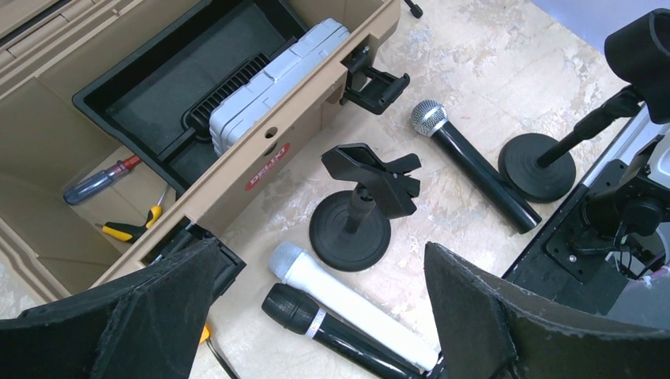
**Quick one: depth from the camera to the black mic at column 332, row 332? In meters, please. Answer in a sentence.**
The camera is separated from the black mic at column 332, row 332 by 0.393 meters.

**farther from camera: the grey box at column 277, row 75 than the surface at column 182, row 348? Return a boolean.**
True

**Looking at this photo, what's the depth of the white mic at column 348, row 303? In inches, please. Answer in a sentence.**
The white mic at column 348, row 303 lies at roughly 15.9 inches from the camera.

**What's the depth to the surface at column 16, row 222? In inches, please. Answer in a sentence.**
The camera is separated from the surface at column 16, row 222 by 11.6 inches.

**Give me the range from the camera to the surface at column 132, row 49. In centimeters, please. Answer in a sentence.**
In this image, the depth of the surface at column 132, row 49 is roughly 38.8 centimeters.

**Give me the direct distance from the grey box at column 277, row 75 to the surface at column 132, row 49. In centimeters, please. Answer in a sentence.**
In the real scene, the grey box at column 277, row 75 and the surface at column 132, row 49 are separated by 18.3 centimeters, point to point.

